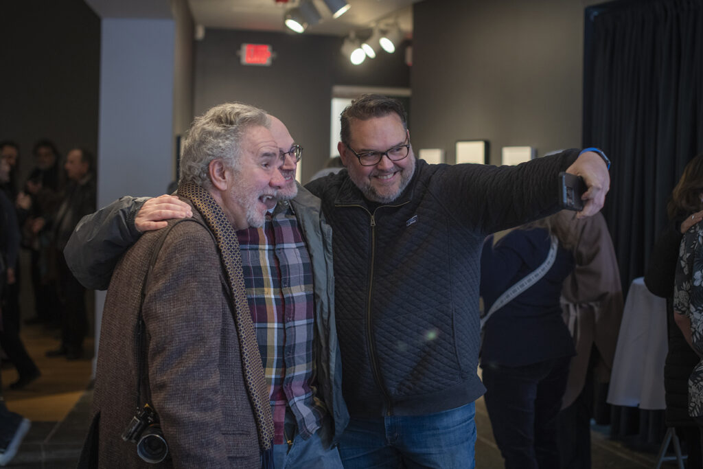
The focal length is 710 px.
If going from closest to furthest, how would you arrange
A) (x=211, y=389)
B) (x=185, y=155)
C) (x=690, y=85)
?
(x=211, y=389) < (x=185, y=155) < (x=690, y=85)

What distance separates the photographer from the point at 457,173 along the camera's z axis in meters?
1.90

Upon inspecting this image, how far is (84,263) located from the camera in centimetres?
164

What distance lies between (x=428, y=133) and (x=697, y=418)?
469 centimetres

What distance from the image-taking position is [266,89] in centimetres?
849

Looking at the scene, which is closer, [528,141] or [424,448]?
[424,448]

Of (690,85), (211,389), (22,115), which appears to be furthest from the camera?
(22,115)

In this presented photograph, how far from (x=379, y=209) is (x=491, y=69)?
13.7ft

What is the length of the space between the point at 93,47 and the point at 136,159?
3.80 m

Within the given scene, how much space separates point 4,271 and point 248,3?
386 centimetres

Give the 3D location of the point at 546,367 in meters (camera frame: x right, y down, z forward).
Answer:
(0.79, 0.54, 2.87)

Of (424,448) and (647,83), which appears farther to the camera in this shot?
(647,83)

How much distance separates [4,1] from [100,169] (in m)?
4.33

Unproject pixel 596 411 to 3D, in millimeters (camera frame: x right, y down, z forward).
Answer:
(1516, 1094, 4387)

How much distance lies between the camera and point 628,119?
169 inches

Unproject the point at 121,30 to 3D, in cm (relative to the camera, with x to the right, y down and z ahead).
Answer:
(-159, -141, 493)

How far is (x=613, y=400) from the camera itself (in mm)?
3541

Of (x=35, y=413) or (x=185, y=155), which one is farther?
(x=35, y=413)

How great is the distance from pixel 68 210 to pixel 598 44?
4074 mm

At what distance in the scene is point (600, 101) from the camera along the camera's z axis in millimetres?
4527

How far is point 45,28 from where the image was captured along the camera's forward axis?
8047mm

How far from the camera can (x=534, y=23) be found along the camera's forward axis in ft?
17.2

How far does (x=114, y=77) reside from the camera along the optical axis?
4.93 meters
